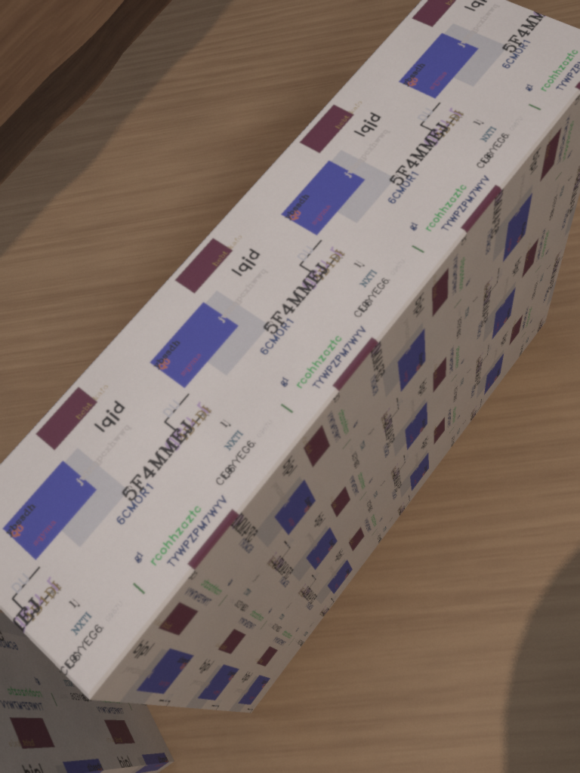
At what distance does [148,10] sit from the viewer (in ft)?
1.096

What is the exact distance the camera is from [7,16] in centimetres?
24.4

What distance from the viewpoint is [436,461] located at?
33.3 cm

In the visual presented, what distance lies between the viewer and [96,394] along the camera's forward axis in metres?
0.196

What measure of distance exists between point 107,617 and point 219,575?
2.9 centimetres

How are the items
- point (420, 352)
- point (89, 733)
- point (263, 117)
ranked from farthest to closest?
point (263, 117) > point (89, 733) > point (420, 352)

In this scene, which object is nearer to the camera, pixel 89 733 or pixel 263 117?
pixel 89 733

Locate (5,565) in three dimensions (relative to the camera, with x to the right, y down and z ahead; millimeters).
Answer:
(-66, 42, 182)

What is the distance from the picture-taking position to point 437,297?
0.207 meters

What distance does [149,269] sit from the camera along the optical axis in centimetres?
40.9

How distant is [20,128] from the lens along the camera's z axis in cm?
31.0

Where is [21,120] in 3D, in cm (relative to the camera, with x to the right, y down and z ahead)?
(-10.6, -10.5, 30.8)

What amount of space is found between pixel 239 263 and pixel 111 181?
0.263 meters

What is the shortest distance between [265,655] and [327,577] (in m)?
0.035

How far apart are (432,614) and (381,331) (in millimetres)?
169

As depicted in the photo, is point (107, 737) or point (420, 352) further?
point (107, 737)

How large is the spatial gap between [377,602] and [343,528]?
0.072 m

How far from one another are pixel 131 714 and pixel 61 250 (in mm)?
245

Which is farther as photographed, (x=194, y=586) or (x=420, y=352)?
(x=420, y=352)

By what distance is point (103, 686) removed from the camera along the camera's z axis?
16.9cm

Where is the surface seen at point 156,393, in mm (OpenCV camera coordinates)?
(-33, 2, 193)

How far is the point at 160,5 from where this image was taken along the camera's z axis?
33.8 cm

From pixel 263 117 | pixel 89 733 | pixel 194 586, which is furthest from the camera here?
pixel 263 117
